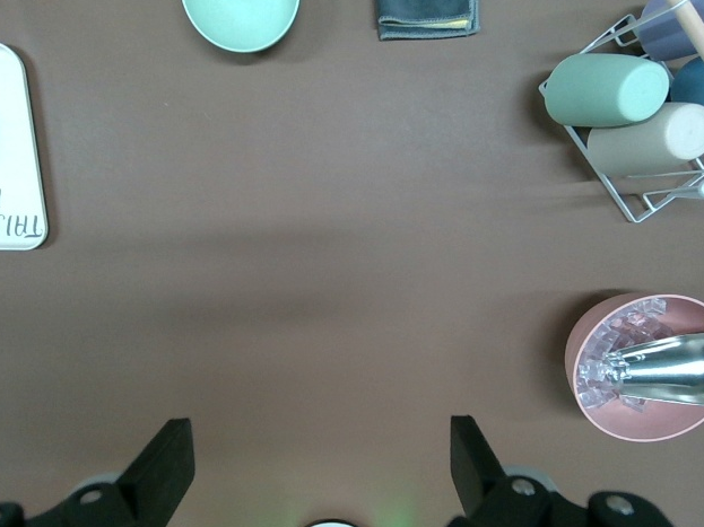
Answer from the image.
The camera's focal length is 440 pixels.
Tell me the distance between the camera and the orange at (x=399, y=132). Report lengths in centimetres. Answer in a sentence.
I can't answer that: there isn't an orange in the photo.
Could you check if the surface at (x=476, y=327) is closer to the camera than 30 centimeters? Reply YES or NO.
NO
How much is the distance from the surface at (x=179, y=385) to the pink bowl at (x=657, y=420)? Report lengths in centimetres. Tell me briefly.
Roughly 67.1 centimeters in a straight line.
